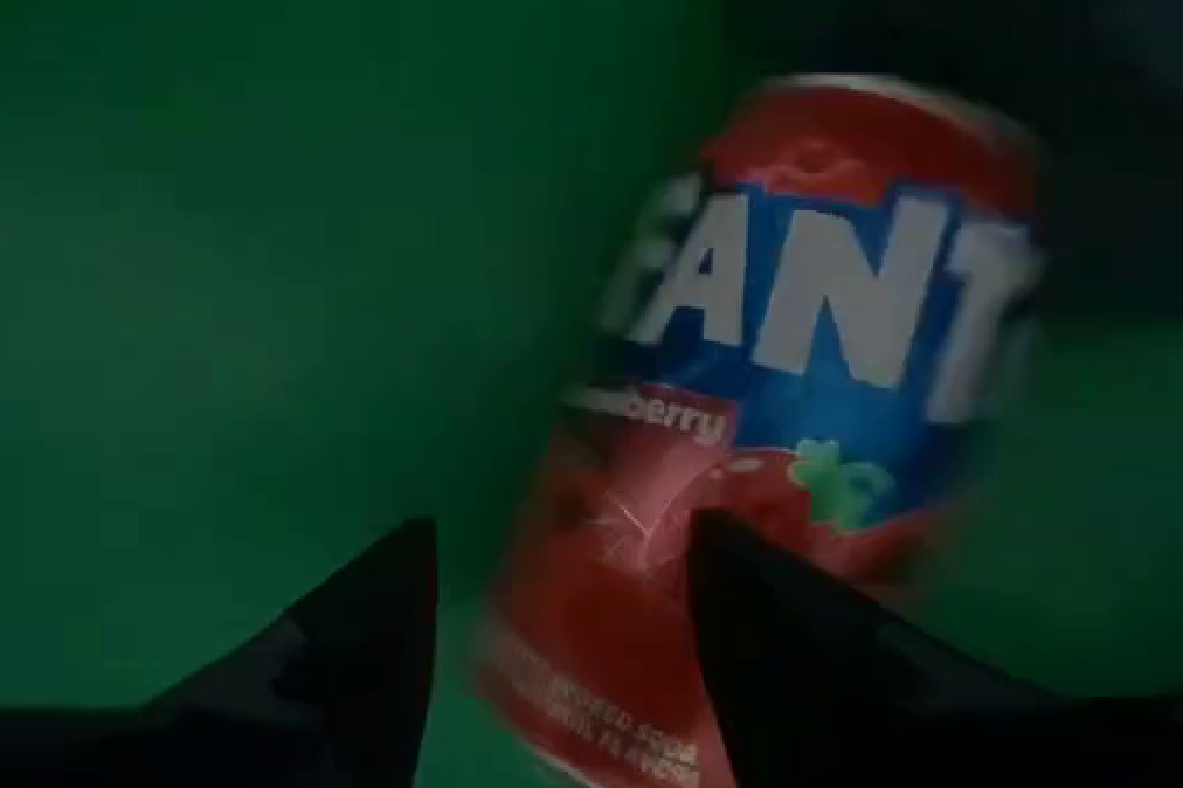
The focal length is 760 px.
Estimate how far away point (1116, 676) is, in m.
0.181
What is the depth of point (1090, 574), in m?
0.179
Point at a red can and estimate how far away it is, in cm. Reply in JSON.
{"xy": [744, 431], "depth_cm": 11.4}
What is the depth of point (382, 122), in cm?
16.0
